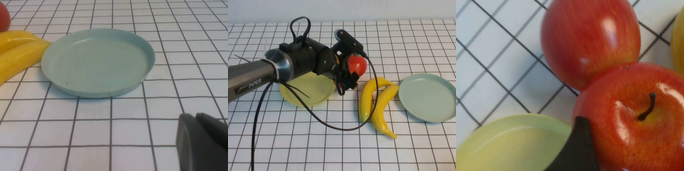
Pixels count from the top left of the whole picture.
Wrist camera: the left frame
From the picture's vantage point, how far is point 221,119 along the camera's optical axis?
11.46 inches

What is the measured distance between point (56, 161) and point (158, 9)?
46.8cm

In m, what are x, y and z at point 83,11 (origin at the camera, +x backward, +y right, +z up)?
(-0.565, -0.077, 0.203)

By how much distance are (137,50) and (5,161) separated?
0.935ft

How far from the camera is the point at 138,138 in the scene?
0.27 meters

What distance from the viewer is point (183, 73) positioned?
0.37 meters

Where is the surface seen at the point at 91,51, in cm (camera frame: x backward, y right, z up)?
(-41.8, -4.2, 7.4)

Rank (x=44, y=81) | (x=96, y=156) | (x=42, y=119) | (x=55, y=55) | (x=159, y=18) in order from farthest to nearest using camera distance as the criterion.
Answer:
(x=159, y=18) → (x=55, y=55) → (x=44, y=81) → (x=42, y=119) → (x=96, y=156)

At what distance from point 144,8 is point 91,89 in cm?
33.9

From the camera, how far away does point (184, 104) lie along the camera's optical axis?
0.31m

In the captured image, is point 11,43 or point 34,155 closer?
point 34,155

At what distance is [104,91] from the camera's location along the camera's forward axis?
31.2 centimetres

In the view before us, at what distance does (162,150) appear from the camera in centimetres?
25.7

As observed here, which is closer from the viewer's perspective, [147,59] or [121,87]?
[121,87]

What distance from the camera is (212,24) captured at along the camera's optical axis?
0.50 m

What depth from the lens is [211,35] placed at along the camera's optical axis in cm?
46.0

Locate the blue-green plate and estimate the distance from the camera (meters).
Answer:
(98,60), 0.396 meters

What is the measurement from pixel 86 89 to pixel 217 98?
19.7cm
